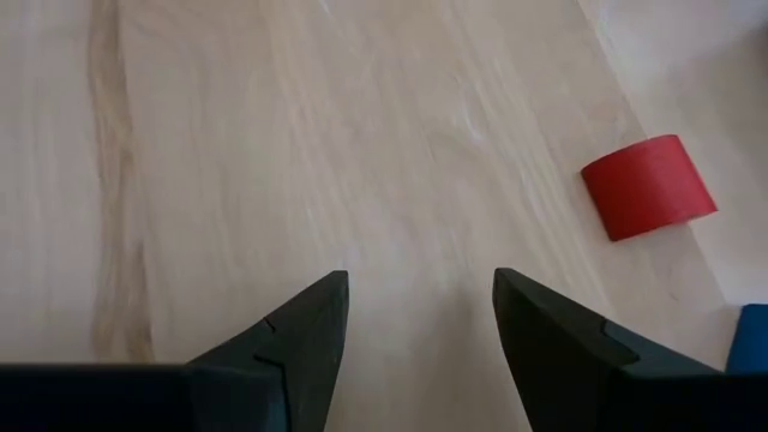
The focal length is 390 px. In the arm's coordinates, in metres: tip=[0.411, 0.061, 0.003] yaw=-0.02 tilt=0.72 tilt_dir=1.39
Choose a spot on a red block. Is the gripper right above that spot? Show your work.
Red block: at (649, 186)
Going straight down, the gripper lands at: (416, 289)
Offset right in the image ≈ 0.078 m
Offset up in the image ≈ 0.035 m
Image right, in the arm's axes = (cos(yaw), sin(yaw)) = (cos(-0.02), sin(-0.02)) = (1.000, -0.020)
Image up, in the arm's axes = (-sin(yaw), cos(yaw)) = (0.020, 1.000)
Move = offset right × image right + offset up × image up = 0.078 × (1.000, -0.020) + 0.035 × (0.020, 1.000) = (0.079, 0.033) m
New position = tip + move = (0.411, 0.061) + (0.079, 0.033) = (0.490, 0.094) m
Length of the move = √(0.079² + 0.033²) = 0.086 m
Lined up (within 0.02 m)? 0.086 ≥ 0.02, so no
